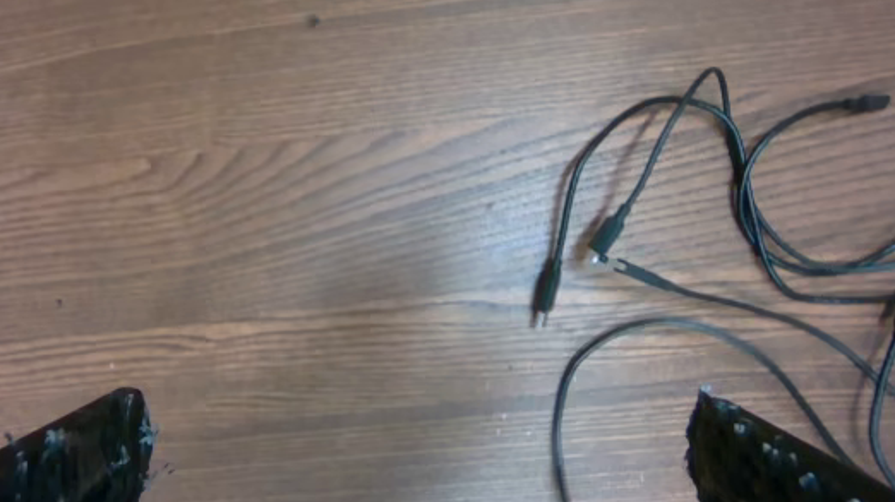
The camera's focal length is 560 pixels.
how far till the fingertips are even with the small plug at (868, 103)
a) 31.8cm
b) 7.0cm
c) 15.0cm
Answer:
a
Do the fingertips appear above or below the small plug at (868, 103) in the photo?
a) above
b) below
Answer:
b
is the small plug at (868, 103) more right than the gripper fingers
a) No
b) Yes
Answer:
b
